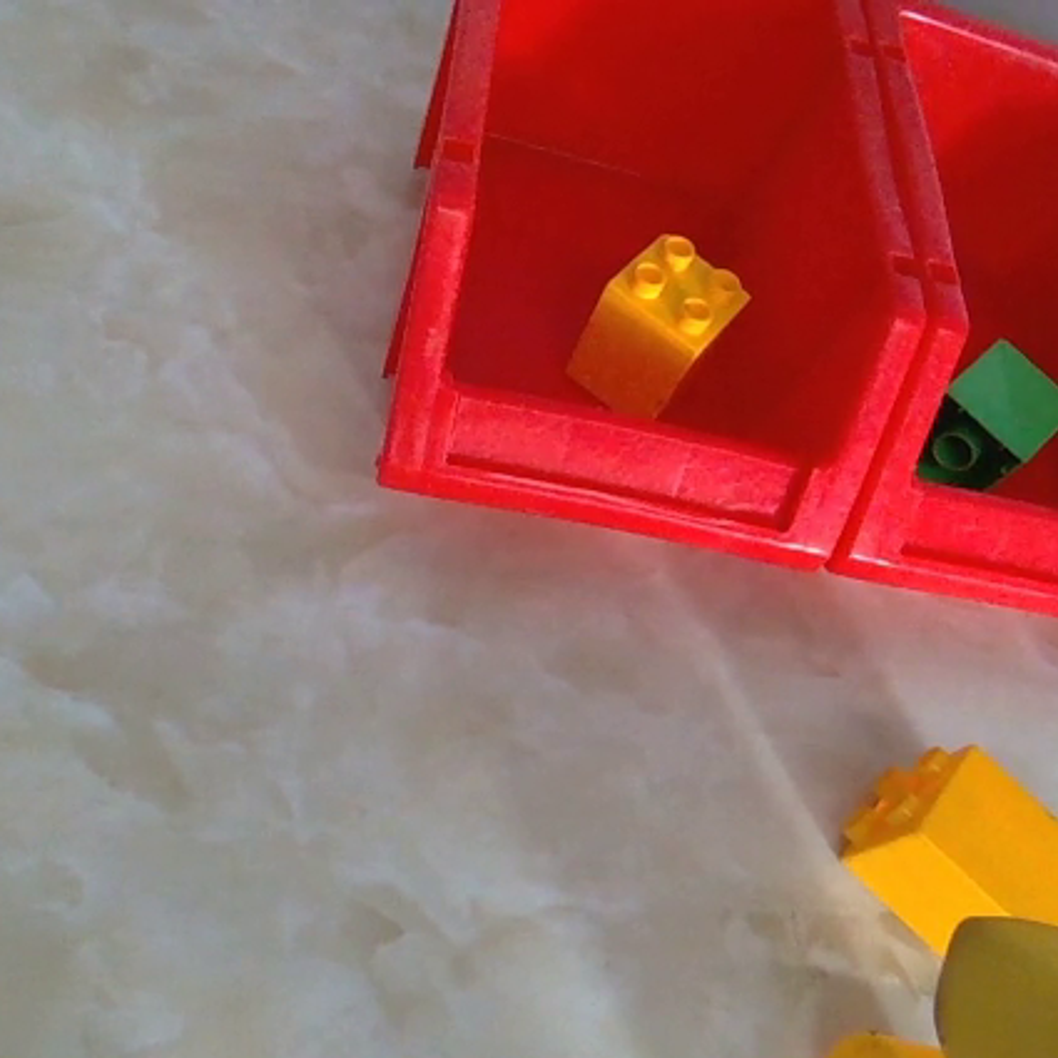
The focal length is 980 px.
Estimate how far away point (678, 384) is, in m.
0.272
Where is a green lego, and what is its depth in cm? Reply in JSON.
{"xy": [1004, 409], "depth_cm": 29.0}
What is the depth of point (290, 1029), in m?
0.203
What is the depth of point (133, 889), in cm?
20.8
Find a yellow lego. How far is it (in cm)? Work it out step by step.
Location: (668, 304)
Endpoints: (605, 288), (694, 360)
Size in the image = √((694 − 605)² + (360 − 288)²) = 114 px
Actual size ≈ 3.1 cm
Distance from the camera = focal length × actual size / size in the image = 980 × 3.1 / 114 = 26.6 cm
